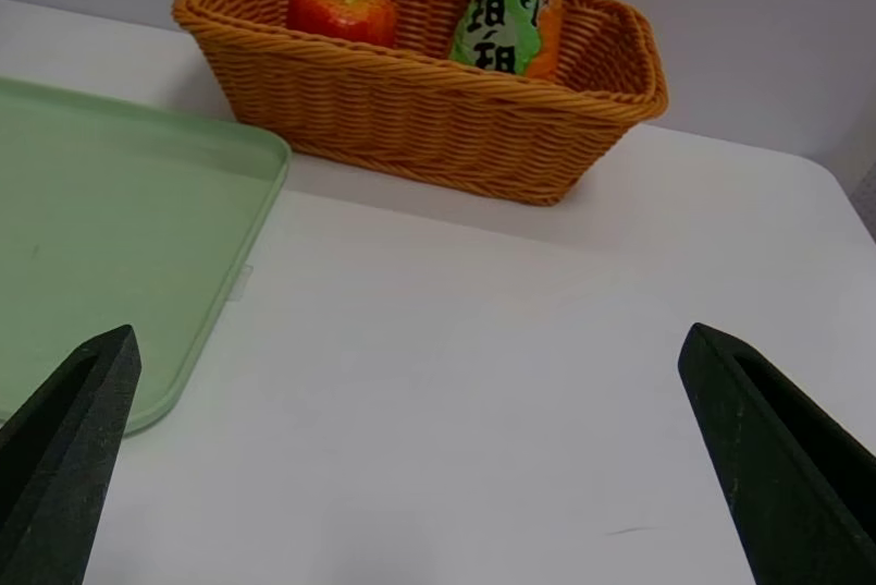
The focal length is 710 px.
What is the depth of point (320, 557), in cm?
26.4
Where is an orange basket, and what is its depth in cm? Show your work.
Position in the image: (415, 116)
Edges: (210, 65), (665, 108)
Size in pixels = √((665 - 210)² + (108 - 65)²) = 457 px
Physical size ≈ 26.6 cm
Depth = focal length × physical size / size in pixels = 710 × 26.6 / 457 = 41.3 cm
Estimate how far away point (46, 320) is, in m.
0.329
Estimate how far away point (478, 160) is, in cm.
44.3
